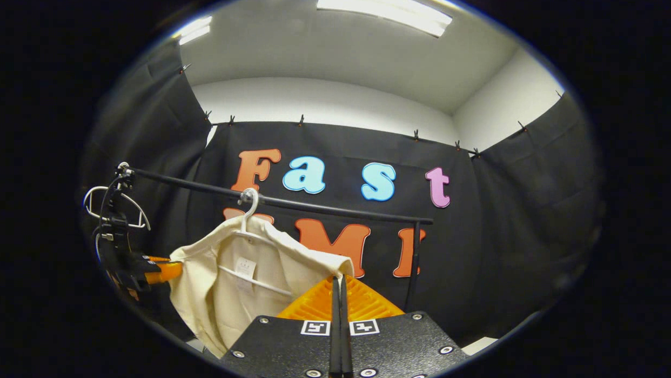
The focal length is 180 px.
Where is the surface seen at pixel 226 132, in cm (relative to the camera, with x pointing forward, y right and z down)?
(113.8, -88.6, -52.4)

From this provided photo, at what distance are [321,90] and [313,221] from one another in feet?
6.543

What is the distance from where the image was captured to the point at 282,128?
3.810 ft

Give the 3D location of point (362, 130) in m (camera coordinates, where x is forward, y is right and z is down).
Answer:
(1.181, 0.194, -0.486)

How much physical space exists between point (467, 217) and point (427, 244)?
1.354 ft

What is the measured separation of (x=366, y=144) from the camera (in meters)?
1.117

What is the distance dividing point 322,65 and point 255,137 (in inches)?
65.66

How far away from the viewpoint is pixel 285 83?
184.5 cm

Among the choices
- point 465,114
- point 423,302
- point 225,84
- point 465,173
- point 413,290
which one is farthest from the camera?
point 465,114

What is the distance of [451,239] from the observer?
0.864 meters

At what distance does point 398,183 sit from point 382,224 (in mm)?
308

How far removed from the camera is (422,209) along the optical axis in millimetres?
938

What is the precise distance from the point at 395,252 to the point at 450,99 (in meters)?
2.824

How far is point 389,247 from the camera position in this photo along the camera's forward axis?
831 millimetres

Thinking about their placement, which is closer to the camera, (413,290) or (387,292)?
(413,290)

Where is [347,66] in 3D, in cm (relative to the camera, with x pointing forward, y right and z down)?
(179.5, 15.9, -190.8)

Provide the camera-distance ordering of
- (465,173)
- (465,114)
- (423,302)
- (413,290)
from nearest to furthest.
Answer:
(413,290) < (423,302) < (465,173) < (465,114)

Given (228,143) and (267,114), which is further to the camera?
(267,114)

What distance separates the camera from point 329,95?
1935 millimetres

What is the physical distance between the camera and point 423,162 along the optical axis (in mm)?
1079

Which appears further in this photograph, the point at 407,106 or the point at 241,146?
the point at 407,106

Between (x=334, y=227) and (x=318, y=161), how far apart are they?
1.504ft

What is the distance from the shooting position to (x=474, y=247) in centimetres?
83.1
